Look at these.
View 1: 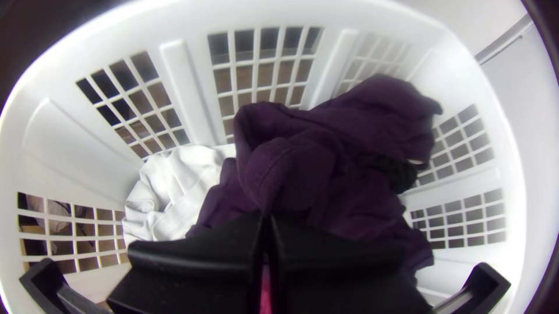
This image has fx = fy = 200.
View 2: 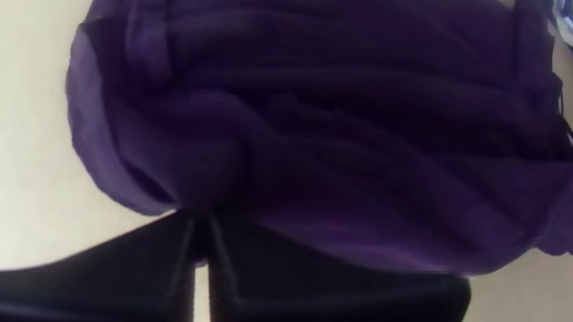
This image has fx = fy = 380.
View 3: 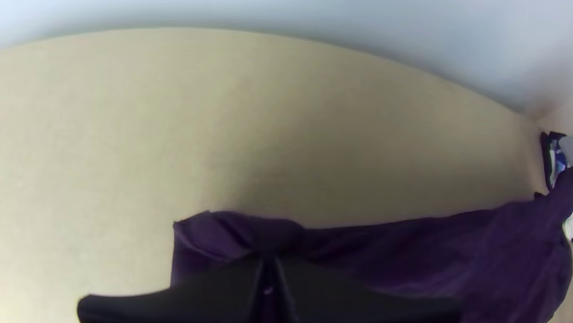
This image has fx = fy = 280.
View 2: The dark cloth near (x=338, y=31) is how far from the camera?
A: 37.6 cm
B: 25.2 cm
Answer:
B
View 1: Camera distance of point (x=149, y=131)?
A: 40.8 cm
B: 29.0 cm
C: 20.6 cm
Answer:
C
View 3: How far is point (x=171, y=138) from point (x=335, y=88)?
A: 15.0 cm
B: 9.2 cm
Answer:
A
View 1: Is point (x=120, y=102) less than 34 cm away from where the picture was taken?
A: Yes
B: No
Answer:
A
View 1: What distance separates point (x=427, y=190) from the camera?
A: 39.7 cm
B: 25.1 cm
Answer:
B
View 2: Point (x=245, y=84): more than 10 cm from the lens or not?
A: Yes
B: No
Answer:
A
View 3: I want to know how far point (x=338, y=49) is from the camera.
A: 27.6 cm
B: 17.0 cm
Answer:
A
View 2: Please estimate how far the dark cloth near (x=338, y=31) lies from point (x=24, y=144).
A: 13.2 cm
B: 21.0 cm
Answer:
B
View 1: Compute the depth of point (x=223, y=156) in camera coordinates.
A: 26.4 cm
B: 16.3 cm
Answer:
A
